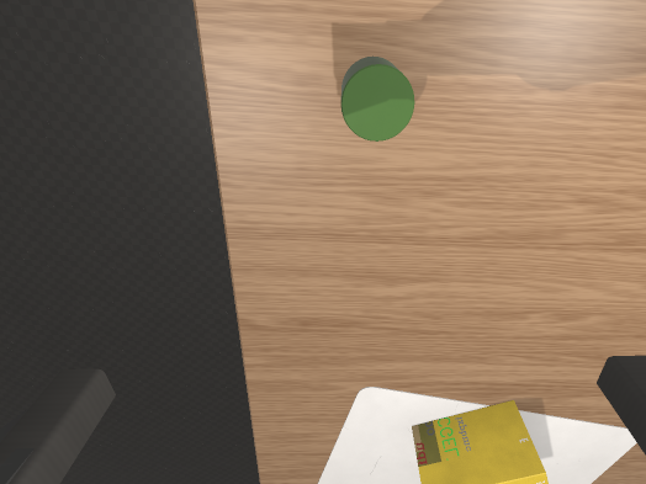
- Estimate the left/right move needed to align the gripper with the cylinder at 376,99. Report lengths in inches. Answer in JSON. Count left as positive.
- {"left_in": -0.5}
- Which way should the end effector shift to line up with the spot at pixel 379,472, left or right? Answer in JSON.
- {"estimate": "right"}
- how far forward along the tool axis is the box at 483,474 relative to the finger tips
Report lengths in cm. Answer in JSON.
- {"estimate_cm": 12.9}
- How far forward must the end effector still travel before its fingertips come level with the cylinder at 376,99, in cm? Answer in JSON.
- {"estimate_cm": 14.4}
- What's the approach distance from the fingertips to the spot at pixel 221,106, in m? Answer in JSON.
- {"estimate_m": 0.185}
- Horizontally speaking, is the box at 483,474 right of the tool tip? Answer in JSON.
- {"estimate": true}
